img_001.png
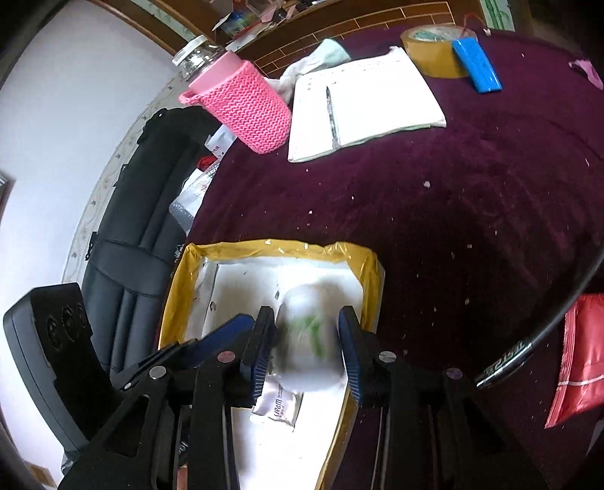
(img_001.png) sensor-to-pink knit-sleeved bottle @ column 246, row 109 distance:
226 mm.
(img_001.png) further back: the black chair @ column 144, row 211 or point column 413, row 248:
The black chair @ column 144, row 211.
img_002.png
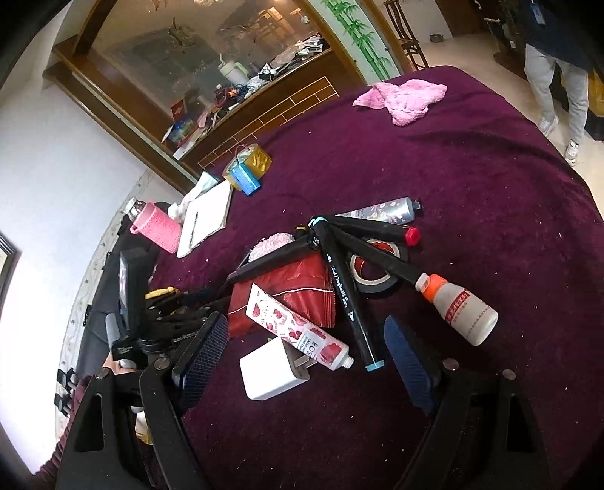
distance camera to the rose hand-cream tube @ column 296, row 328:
182 mm.
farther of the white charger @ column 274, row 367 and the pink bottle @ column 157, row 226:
The pink bottle.
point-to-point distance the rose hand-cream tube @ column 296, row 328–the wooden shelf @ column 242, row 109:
1171 mm.
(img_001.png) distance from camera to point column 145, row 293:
835 mm.
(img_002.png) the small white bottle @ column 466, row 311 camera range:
112 mm.
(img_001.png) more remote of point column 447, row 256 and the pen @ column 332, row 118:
The pen @ column 332, row 118.
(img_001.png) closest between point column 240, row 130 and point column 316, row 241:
Point column 316, row 241.
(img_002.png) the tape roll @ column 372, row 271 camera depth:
199 mm.
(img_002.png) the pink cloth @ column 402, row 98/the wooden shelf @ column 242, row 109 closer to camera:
The pink cloth.
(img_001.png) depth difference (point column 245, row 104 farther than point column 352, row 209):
31 mm.
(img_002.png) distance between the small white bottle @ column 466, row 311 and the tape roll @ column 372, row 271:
97 mm.
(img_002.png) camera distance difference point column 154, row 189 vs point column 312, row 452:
1448 mm.
